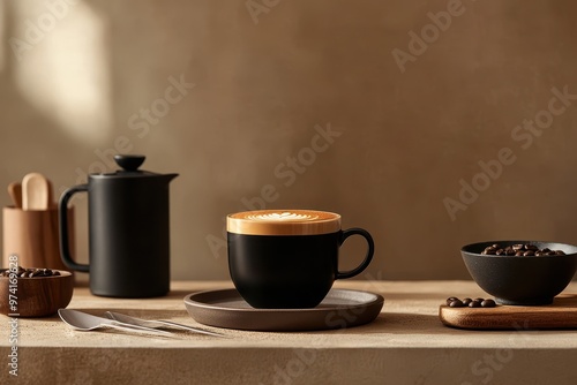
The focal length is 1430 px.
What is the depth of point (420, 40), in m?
1.48
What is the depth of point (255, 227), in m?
1.23
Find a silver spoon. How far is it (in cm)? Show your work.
Location: (156, 323)
Opposite edges: (104, 314), (226, 336)
Apparent size = sqrt((226 - 104)^2 + (336 - 314)^2) = 124 px
Physical size: about 10.7 cm
Depth = focal length * physical size / apparent size = 1430 * 10.7 / 124 = 123.4 cm
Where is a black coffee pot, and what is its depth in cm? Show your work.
Location: (124, 231)
Opposite edges: (122, 155), (126, 296)
Apparent size = sqrt((126 - 122)^2 + (296 - 155)^2) = 141 px
Physical size: about 13.7 cm
Depth = focal length * physical size / apparent size = 1430 * 13.7 / 141 = 138.9 cm
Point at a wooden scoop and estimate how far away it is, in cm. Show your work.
Location: (36, 191)
Opposite edges: (35, 173), (37, 209)
Apparent size = sqrt((37 - 35)^2 + (209 - 173)^2) = 36 px
Physical size: about 3.6 cm
Depth = focal length * physical size / apparent size = 1430 * 3.6 / 36 = 143.0 cm
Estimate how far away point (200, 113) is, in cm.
149.7
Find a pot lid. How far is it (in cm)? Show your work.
Location: (128, 167)
Opposite edges: (90, 174), (162, 174)
Apparent size = 162 - 90 = 72 px
Physical size: about 6.9 cm
Depth = focal length * physical size / apparent size = 1430 * 6.9 / 72 = 137.0 cm
